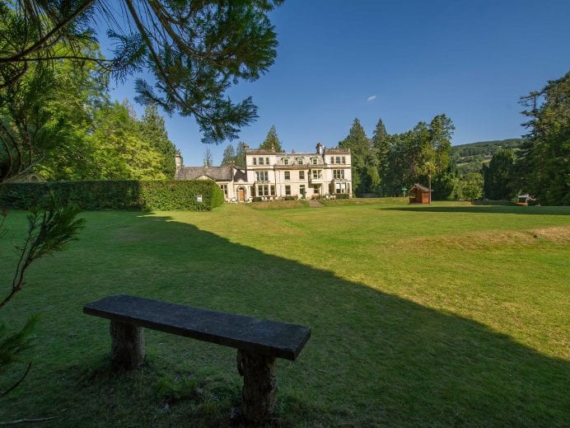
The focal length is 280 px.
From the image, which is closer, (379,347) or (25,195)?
(379,347)

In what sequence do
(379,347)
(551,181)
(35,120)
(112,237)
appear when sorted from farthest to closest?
(551,181)
(112,237)
(379,347)
(35,120)

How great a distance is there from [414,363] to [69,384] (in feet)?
11.9

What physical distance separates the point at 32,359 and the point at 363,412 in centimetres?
357

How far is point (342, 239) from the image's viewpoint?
1144cm

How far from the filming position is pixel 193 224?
15195mm

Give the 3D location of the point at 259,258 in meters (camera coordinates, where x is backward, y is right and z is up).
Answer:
(-8.31, -0.74, -1.30)

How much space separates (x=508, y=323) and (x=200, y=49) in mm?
5783

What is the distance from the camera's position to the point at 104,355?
3291 mm

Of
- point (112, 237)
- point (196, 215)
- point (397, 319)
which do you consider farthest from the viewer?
point (196, 215)

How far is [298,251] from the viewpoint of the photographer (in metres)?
9.48

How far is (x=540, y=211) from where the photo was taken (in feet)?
62.6

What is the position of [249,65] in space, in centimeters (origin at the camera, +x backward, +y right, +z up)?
(-332, -41, 173)

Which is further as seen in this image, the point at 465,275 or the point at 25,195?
the point at 25,195

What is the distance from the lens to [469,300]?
5.15 metres

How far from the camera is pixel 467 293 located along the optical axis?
5.47 m

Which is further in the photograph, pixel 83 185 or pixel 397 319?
pixel 83 185

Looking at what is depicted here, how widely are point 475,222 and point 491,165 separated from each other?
53205 mm

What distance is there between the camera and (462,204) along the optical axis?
124ft

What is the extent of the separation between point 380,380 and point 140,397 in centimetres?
233

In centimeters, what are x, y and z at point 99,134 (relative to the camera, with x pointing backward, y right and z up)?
(-2513, -1600, 691)

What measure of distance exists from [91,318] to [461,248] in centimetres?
1034

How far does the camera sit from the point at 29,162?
2146mm
